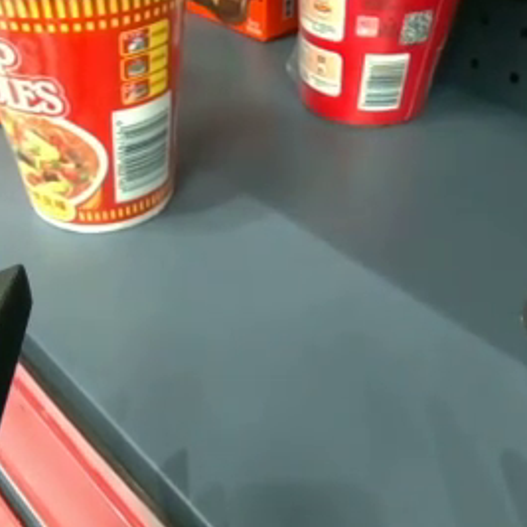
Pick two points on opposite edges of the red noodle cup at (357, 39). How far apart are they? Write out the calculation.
Physical span ≈ 6.5 cm
Opposite edges: (301, 39), (445, 39)
Span in the image = 445 − 301 = 144 px
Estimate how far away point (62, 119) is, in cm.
21.1
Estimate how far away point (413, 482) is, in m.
0.179
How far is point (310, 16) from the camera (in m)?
0.289
